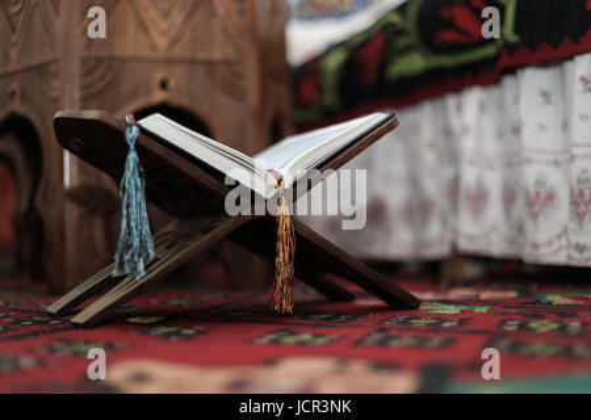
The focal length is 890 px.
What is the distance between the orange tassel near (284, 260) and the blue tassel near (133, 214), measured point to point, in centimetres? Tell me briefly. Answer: Somewhere around 15.9 cm.
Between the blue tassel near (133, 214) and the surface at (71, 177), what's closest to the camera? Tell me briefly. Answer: The blue tassel near (133, 214) is in front.
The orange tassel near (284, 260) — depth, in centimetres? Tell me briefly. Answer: Maybe 90.9 cm.
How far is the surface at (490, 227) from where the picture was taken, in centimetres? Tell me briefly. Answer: I'd say 126.7 cm.
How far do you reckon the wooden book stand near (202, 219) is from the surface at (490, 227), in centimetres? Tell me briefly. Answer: approx 48.2 cm
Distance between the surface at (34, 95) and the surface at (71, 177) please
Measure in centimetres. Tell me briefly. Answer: 14.5 cm
